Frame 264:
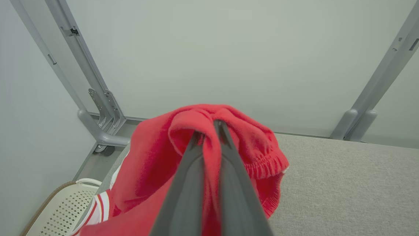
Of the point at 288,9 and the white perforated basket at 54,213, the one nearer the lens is the point at 288,9.
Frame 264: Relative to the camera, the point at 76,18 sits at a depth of fifty-six centimetres.
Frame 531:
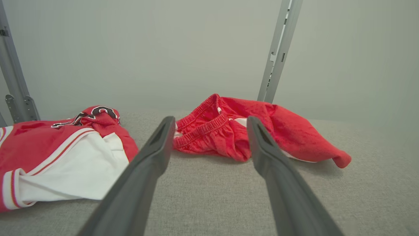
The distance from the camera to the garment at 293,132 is thirty centimetres.
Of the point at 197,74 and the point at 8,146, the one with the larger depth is the point at 197,74.
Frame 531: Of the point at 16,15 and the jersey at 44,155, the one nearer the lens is the jersey at 44,155.
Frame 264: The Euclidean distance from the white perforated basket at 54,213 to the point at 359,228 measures seventy-six centimetres.
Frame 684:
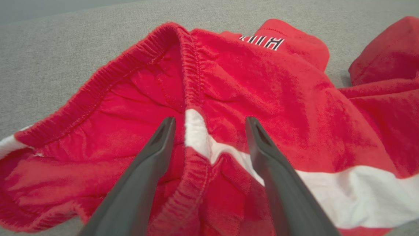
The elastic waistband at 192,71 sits eleven centimetres from the camera.
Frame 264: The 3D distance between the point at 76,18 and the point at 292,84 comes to seventy-six centimetres.
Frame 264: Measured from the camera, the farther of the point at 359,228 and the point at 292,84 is the point at 292,84.
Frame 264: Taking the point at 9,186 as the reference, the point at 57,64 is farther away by thirteen centimetres.
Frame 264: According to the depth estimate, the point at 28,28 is forty-five centimetres from the camera.
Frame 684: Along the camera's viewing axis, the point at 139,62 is twelve centimetres out.
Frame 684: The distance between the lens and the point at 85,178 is eleven centimetres.
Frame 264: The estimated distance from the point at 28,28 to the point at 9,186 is forty-three centimetres.
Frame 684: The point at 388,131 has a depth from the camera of thirteen centimetres.
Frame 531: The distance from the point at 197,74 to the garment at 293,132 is fifty-one centimetres.
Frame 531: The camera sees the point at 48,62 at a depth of sixty-five centimetres.
